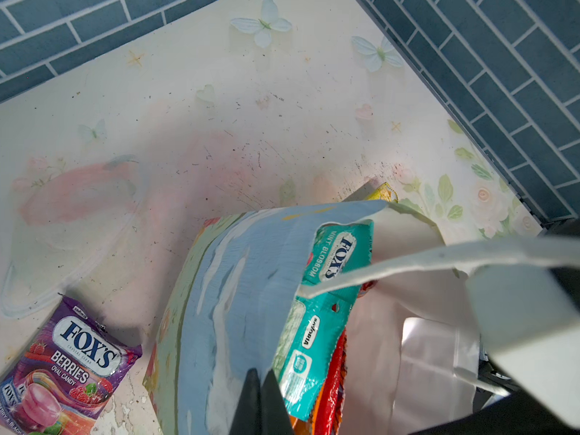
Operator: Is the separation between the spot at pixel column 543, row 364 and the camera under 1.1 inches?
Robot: no
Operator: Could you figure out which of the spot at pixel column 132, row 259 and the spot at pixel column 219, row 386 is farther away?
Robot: the spot at pixel column 132, row 259
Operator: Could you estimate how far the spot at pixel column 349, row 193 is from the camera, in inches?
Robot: about 17.4 inches
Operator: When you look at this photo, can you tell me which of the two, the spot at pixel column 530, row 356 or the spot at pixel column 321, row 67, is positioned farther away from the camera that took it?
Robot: the spot at pixel column 321, row 67
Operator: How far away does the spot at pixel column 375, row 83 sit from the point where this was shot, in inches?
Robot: about 20.4 inches
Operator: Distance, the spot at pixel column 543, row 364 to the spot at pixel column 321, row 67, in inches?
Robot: about 20.7 inches
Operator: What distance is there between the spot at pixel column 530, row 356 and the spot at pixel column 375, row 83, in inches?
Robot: about 21.2 inches
